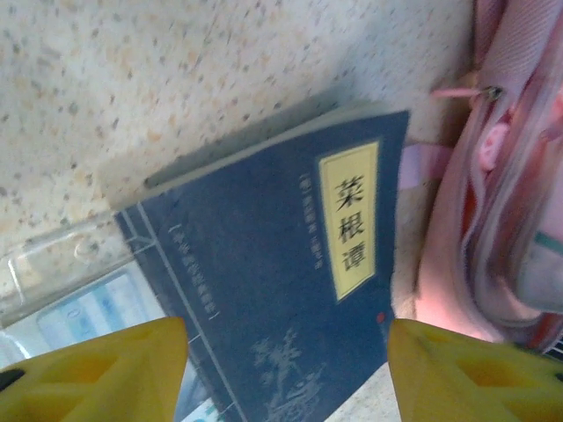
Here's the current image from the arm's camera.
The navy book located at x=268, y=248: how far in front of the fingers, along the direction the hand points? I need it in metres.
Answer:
0.066
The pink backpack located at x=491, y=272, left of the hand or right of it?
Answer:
right
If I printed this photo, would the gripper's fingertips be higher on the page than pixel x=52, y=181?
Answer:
no
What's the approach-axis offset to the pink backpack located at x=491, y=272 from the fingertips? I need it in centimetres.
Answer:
15.2
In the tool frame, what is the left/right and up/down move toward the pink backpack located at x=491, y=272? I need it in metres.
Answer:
0.162 right, then 0.093 down
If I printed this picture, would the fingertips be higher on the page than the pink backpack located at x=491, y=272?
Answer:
no
